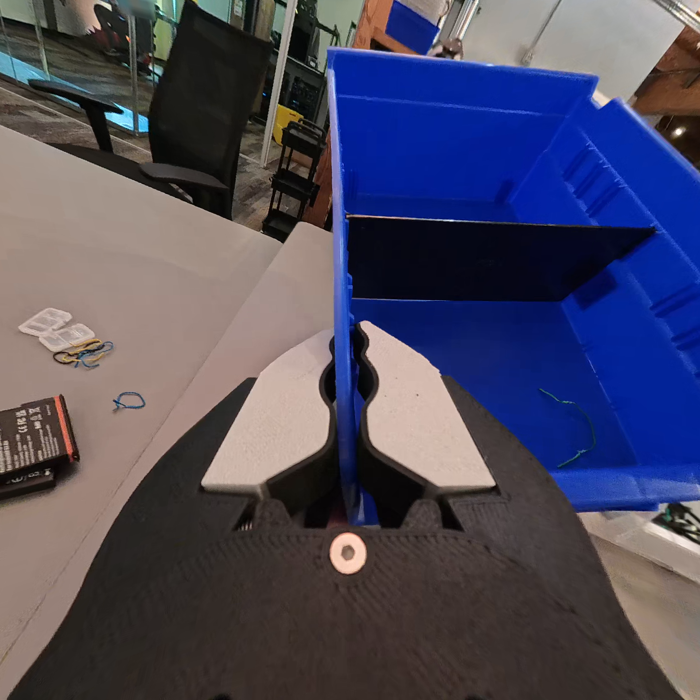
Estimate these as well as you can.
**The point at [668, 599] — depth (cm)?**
Maybe 26.3 cm.

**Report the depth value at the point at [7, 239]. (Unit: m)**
0.346 m, roughly.

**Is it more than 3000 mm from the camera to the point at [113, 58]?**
Yep.

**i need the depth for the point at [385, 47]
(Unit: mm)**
The camera is 1211 mm from the point at [385, 47].

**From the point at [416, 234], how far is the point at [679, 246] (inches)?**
About 6.1 in, straight-line.

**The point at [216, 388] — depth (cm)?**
Somewhere near 24.3 cm.

